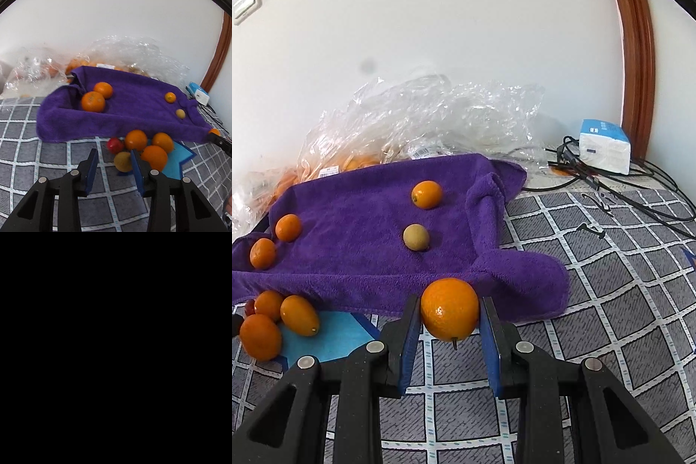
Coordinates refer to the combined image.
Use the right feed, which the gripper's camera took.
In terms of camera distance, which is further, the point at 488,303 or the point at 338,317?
the point at 338,317

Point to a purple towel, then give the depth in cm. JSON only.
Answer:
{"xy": [356, 233], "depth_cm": 24.1}

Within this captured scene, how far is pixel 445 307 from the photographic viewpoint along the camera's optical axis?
10.0 centimetres

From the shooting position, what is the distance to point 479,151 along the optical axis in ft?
1.124

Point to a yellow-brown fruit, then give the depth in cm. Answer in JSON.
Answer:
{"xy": [416, 237], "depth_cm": 19.7}

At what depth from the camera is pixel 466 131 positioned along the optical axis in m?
0.354

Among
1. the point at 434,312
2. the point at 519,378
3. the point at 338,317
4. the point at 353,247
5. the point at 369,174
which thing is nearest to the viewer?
the point at 519,378

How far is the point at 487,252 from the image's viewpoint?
0.503ft

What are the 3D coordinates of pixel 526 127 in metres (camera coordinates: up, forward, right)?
(0.177, 0.350, 0.107)

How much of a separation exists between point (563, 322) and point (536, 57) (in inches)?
17.56

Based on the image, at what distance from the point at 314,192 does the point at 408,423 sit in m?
0.350

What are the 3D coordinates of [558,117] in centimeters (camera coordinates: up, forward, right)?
(24.1, 41.2, 20.0)

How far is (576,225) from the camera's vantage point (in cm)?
21.2

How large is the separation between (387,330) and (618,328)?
0.495ft

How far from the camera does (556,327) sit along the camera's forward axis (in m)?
0.141

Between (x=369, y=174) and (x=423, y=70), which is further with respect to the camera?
(x=423, y=70)

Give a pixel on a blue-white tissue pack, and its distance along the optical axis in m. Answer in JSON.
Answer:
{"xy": [605, 147], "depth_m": 0.296}

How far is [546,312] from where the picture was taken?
14.7 cm

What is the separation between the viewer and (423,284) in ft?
0.463

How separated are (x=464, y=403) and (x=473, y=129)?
1.207 feet
